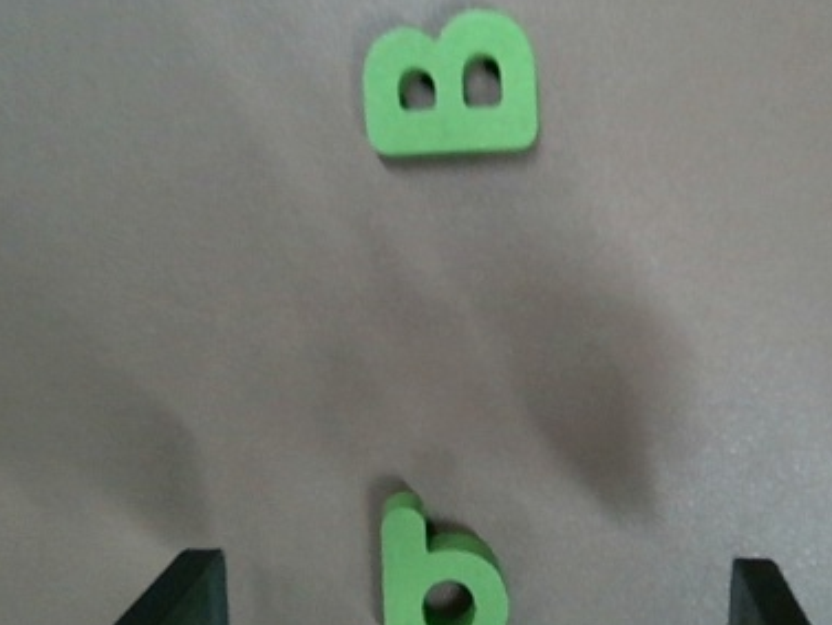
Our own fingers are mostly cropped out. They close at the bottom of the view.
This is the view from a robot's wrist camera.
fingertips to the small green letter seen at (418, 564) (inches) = 0.5
